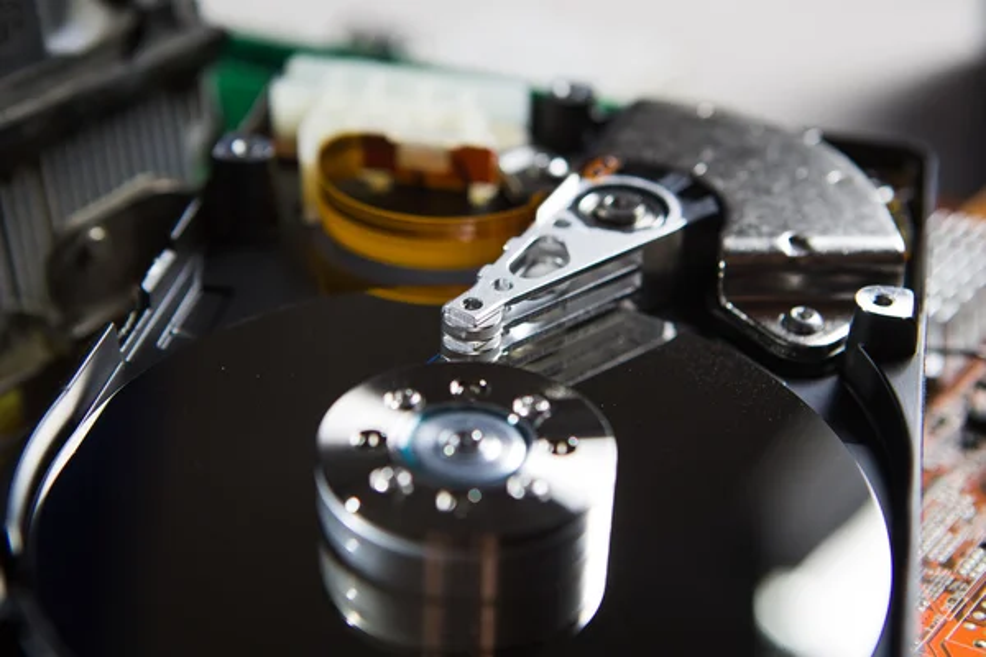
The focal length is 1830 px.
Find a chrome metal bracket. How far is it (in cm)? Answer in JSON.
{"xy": [561, 266], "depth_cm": 20.0}
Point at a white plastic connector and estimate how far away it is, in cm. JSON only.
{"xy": [391, 112], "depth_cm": 23.0}
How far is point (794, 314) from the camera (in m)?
0.20
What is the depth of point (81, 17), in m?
0.24
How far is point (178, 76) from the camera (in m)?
0.26
